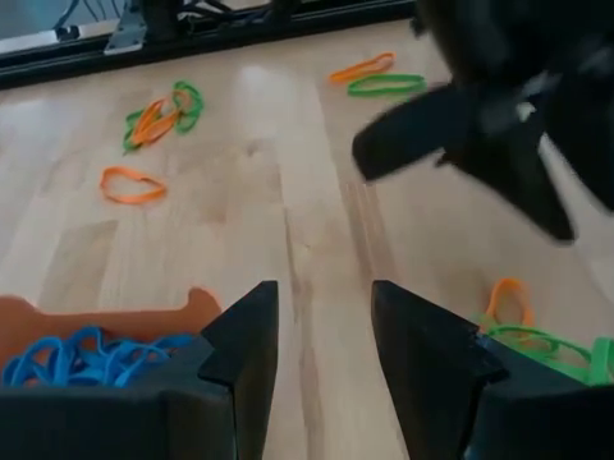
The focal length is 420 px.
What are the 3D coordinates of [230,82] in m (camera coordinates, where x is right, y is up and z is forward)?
(-0.087, 0.168, 0.470)

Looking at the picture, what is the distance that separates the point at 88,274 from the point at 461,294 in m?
0.264

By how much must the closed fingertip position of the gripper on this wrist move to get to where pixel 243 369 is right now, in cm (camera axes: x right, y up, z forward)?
(-1.5, -0.1, -4.7)

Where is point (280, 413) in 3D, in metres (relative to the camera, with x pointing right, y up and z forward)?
(-0.015, -0.100, 0.224)

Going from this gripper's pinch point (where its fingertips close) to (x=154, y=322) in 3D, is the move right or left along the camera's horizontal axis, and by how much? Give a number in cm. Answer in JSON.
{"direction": "left", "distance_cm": 9.3}

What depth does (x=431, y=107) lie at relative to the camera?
180 mm

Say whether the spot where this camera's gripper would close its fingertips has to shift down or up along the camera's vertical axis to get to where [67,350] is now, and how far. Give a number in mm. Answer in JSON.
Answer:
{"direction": "down", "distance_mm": 47}

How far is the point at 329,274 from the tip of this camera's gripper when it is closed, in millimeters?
172

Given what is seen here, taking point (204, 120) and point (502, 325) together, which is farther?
point (204, 120)

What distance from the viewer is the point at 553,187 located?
210 mm

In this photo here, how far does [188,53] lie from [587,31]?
1.472 feet

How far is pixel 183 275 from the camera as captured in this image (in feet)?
0.966

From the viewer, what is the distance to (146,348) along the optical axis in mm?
222

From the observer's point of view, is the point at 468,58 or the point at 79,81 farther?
the point at 79,81

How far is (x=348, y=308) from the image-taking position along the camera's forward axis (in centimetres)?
26.2

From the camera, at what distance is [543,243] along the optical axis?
28.0 cm

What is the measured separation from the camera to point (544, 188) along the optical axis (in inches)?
8.23

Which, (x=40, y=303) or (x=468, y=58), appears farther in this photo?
(x=40, y=303)

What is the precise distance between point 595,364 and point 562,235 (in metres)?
0.067

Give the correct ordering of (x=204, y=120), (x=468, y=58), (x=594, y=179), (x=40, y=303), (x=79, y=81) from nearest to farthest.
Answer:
(x=468, y=58)
(x=594, y=179)
(x=40, y=303)
(x=204, y=120)
(x=79, y=81)

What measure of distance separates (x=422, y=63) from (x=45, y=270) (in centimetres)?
41.2

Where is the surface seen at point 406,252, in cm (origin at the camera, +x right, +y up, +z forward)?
(6.7, -1.5, 28.7)

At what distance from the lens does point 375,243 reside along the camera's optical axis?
29.5 centimetres

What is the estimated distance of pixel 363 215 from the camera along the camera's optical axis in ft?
1.029

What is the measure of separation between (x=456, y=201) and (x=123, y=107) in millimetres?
371

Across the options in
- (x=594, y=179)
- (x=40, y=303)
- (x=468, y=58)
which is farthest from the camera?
(x=40, y=303)

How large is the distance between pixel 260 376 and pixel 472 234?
24.7cm
